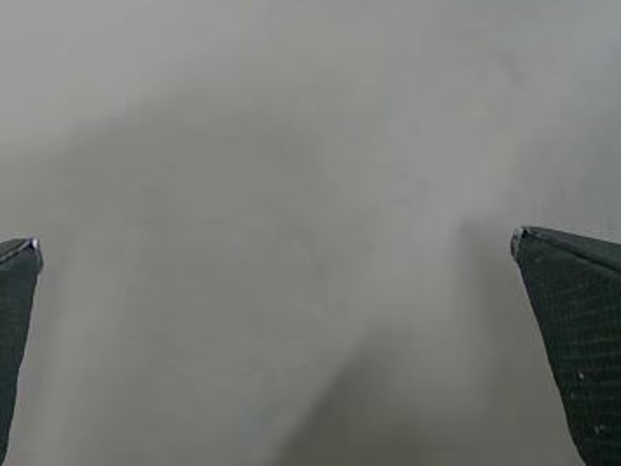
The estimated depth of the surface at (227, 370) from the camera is 11.3 cm.
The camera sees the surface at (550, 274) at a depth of 9.8 cm.
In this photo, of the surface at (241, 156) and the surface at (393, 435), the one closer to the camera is the surface at (393, 435).
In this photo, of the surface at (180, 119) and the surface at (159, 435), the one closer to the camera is the surface at (159, 435).
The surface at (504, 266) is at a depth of 12.8 cm.
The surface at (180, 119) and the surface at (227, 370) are 6.2 cm apart.
